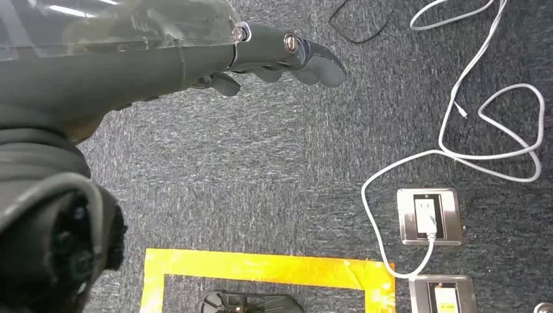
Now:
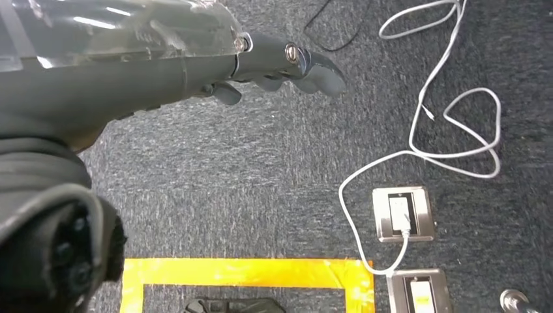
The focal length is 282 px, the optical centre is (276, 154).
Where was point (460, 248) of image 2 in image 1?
[490, 255]
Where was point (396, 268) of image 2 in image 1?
[419, 273]
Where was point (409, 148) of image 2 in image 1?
[438, 147]
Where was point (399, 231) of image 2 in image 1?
[424, 234]
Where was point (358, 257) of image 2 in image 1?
[380, 259]
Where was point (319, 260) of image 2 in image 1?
[338, 260]
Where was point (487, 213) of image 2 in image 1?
[523, 220]
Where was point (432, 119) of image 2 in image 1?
[465, 116]
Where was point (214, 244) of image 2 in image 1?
[233, 239]
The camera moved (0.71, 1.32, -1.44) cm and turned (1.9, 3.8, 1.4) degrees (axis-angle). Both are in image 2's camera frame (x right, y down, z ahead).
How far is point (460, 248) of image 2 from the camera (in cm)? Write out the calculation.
Same point in image 1: (490, 255)
Lens distortion: small
Corrected for the turn = (490, 255) rotated by (-1.9, -3.8, -1.4) degrees = (467, 256)
Shift in y = 256 − 248 = 8 px, too small to triangulate
Depth ≈ 62.2 cm
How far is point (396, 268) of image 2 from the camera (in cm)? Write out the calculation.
Same point in image 1: (419, 273)
Lens distortion: small
Corrected for the turn = (419, 273) rotated by (-1.9, -3.8, -1.4) degrees = (401, 277)
Shift in y = 277 − 268 = 9 px, too small to triangulate
Depth ≈ 63.4 cm
